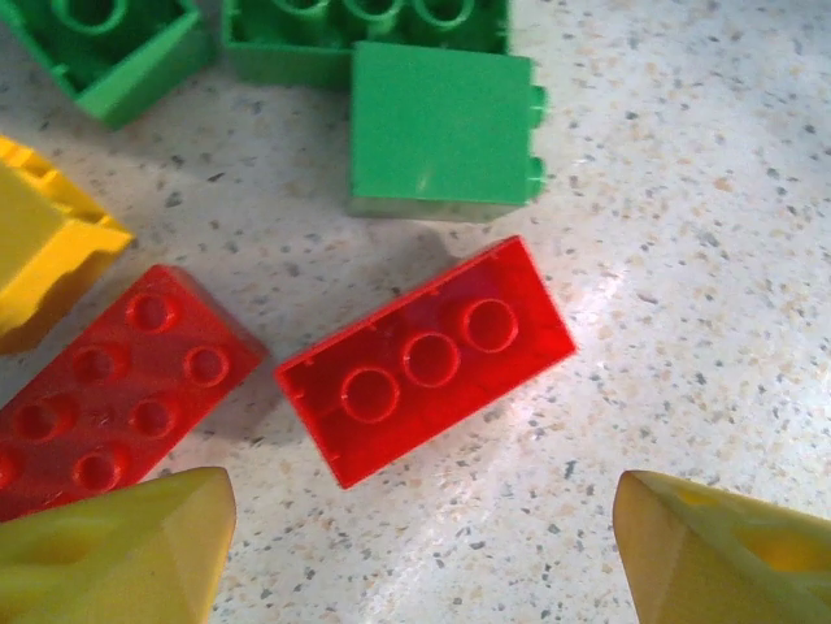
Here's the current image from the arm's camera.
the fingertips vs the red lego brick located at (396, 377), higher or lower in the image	lower
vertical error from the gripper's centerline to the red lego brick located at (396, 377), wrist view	up 5 mm
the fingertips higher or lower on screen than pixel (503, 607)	higher
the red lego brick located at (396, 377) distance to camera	119 mm
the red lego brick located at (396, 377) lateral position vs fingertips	left 6 mm
